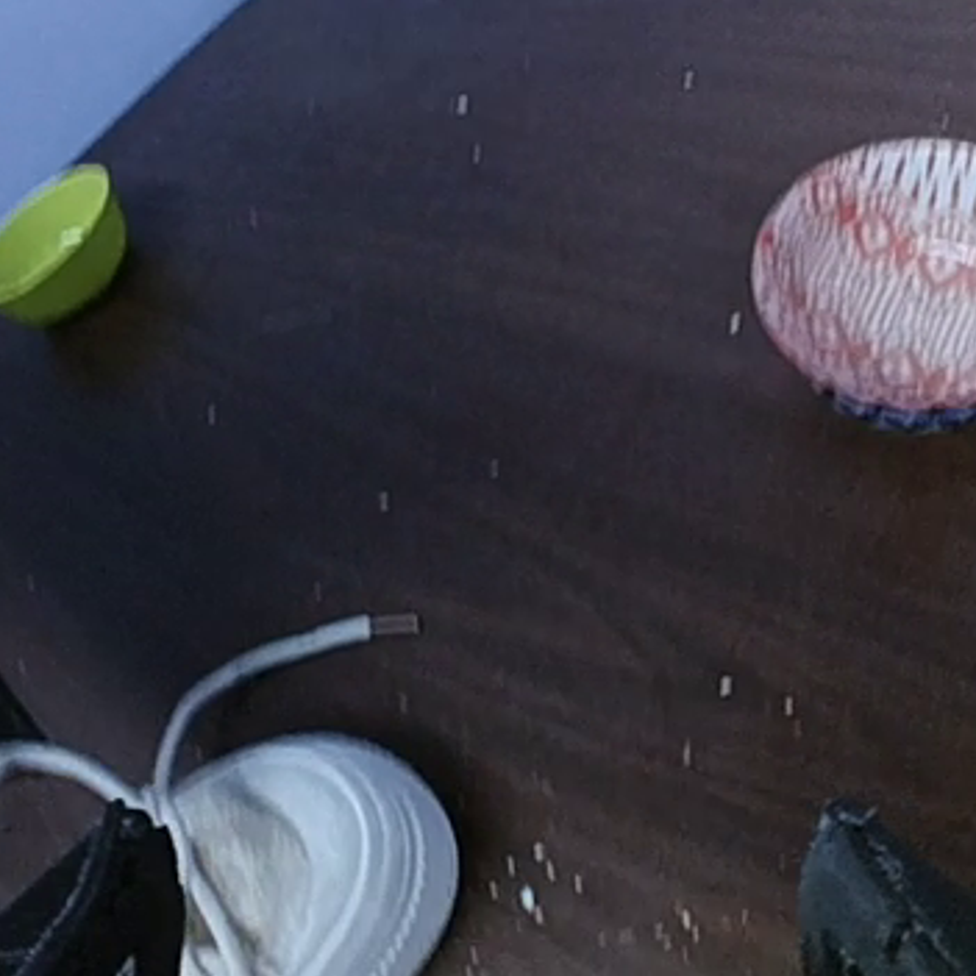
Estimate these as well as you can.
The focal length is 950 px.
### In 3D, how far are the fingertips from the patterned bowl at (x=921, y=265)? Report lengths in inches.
Approximately 12 in

